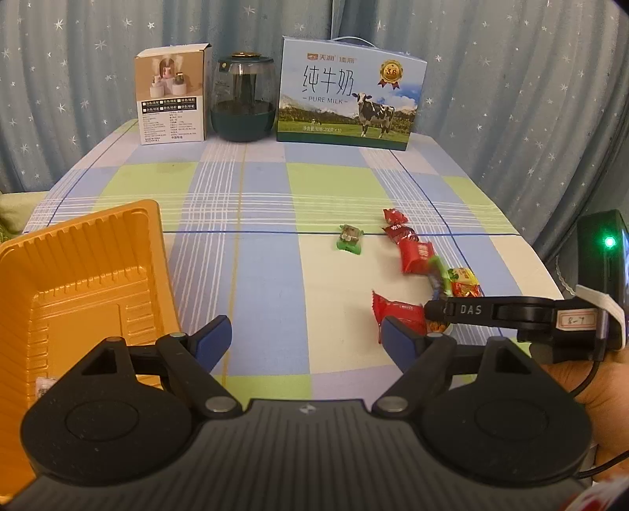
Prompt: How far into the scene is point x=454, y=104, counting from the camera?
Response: 699 millimeters

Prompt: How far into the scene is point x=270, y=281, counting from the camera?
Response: 297 millimeters

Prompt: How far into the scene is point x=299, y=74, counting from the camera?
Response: 455 millimeters

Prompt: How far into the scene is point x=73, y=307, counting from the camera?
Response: 230 millimeters

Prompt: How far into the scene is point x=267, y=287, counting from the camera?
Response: 291 millimeters

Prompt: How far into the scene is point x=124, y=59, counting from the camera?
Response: 529 millimeters

